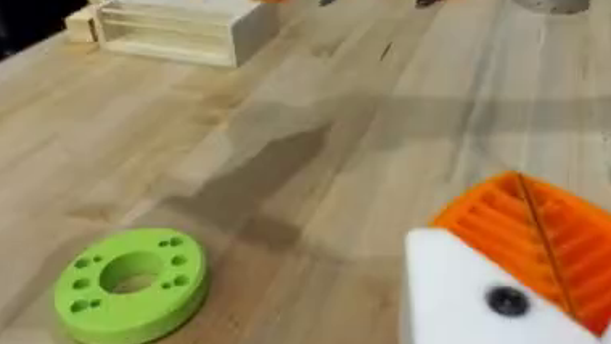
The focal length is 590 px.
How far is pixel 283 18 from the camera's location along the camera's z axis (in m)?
0.79

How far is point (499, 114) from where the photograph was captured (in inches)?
21.49

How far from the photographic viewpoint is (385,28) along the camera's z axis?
742mm

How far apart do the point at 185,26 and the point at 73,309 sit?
0.40 meters

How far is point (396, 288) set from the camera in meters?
0.38

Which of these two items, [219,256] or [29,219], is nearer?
[219,256]

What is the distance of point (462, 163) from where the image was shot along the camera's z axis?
48.5 centimetres

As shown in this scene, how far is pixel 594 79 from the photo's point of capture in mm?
592

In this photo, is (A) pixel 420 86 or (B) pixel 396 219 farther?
(A) pixel 420 86

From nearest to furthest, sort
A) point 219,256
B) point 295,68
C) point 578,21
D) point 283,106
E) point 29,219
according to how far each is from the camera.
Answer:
point 219,256 < point 29,219 < point 283,106 < point 295,68 < point 578,21

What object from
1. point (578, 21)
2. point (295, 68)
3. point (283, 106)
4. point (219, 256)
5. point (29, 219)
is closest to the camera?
point (219, 256)

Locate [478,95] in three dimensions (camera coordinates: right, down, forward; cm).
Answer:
(17.7, -7.8, 58.2)

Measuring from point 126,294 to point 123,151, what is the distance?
20.1 centimetres

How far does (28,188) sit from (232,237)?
0.18 m

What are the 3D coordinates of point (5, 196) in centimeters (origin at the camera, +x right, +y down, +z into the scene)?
(-23.3, 1.9, 49.4)

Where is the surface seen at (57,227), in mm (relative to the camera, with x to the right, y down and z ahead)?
(-180, 40, 458)

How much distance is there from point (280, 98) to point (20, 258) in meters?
0.27

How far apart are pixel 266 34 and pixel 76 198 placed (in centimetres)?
32.3

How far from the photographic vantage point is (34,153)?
54.4 cm

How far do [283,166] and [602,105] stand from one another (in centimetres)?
32.2

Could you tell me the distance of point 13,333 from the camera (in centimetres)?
37.7

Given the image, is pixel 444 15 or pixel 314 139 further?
pixel 444 15

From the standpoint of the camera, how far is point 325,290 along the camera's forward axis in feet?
1.26
